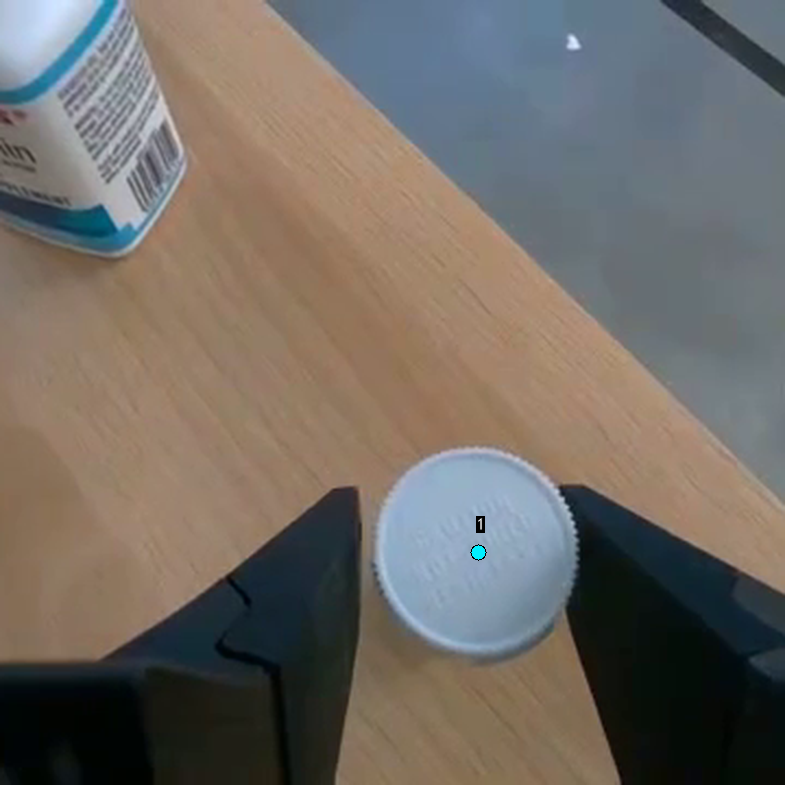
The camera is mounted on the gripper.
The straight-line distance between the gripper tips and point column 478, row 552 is 2.4 cm.
